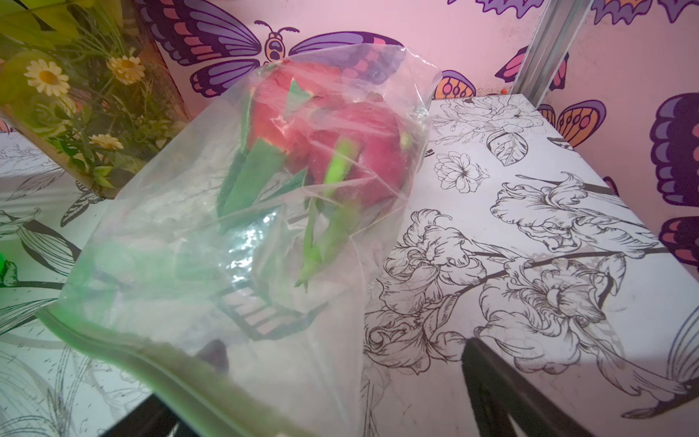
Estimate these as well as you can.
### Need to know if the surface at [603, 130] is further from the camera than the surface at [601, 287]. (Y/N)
Y

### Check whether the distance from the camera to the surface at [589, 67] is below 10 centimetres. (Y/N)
N

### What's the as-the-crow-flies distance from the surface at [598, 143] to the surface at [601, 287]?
20.8 centimetres

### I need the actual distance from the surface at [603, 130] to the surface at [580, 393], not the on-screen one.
29.5 centimetres

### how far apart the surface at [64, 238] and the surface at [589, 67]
64.2 centimetres

